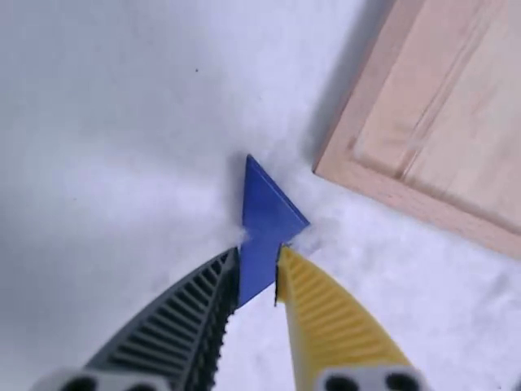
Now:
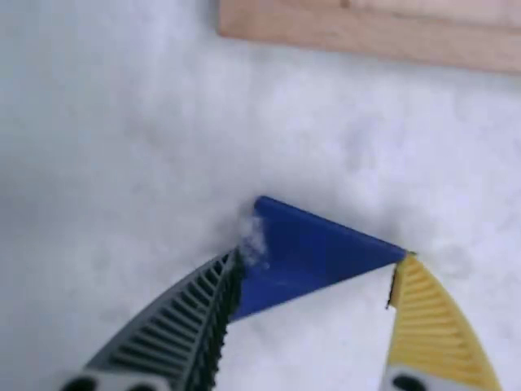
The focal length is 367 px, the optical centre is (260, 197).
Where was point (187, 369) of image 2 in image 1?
on the gripper
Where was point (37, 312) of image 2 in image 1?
[104, 308]
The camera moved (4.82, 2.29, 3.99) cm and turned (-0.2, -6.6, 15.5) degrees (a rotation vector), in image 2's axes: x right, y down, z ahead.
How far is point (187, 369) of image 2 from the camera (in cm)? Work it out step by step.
Match in image 1: it moves with the camera, so can't triangulate
Depth ≈ 8.1 cm
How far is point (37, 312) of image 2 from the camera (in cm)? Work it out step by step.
Match in image 1: (104, 308)
Lens distortion: small
Corrected for the turn = (104, 308) rotated by (0.2, 6.6, -15.5) degrees = (185, 333)
Shift in x = 185 − 37 = 148 px
Pixels from centre = 185 − 260 = -75 px
Depth = (focal length × move right − pixels from centre × move ahead) / shift = (367 × 4.82 − (-75) × 3.99) / 148 = (1768.94 − (-299.25)) / 148 = 2068.19 / 148 = 14.0 cm
